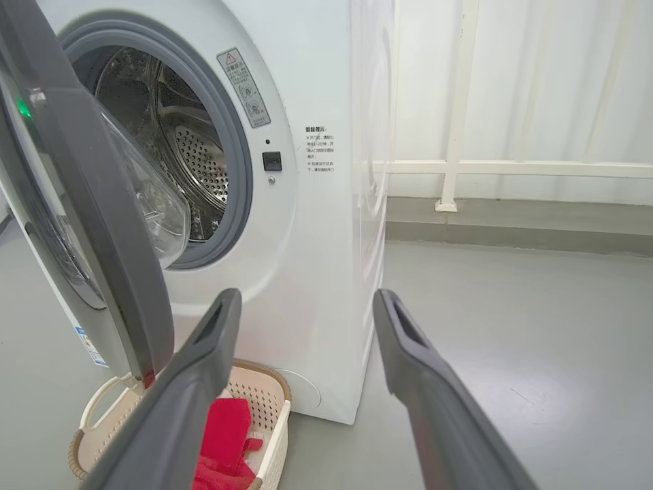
Query: Assess if the basket at (269, 384) is at a larger distance from the camera than the white railing at (542, 166). (yes/no)
Result: No.
Query: Who's farther from the camera here, the spot at pixel (615, 160) or the spot at pixel (301, 226)? Tell me briefly.
Result: The spot at pixel (615, 160), it's more distant.
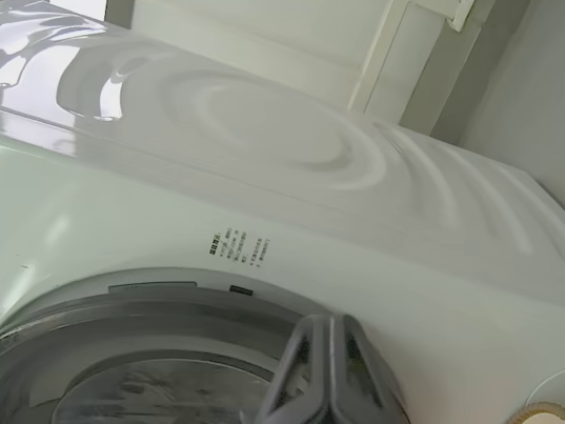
Query: Assess if the spot at pixel (509, 21) is at a larger distance from the camera than the spot at pixel (510, 231). (yes/no)
Result: Yes.
Query: Who's farther from the camera here, the spot at pixel (335, 178) or the spot at pixel (81, 192)? Tell me briefly.
Result: The spot at pixel (335, 178), it's more distant.
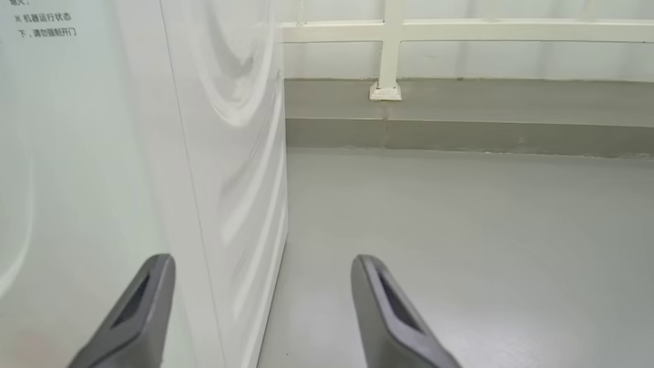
Query: Assess if the spot at pixel (388, 353) is at a larger distance from the camera than the white railing at (393, 32). (yes/no)
Result: No.
Query: Who's farther from the camera here, the spot at pixel (235, 227) or the spot at pixel (357, 220)? Tell me briefly.
Result: The spot at pixel (357, 220), it's more distant.
